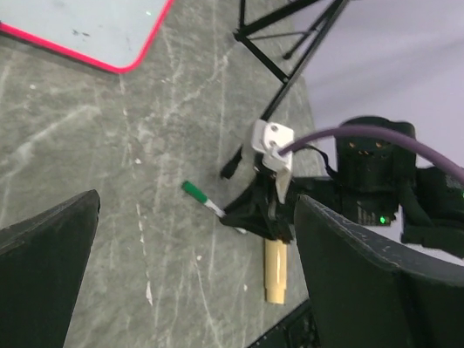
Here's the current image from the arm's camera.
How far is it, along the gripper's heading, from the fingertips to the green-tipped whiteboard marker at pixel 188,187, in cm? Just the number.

16.1

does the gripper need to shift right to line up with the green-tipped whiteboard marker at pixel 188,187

no

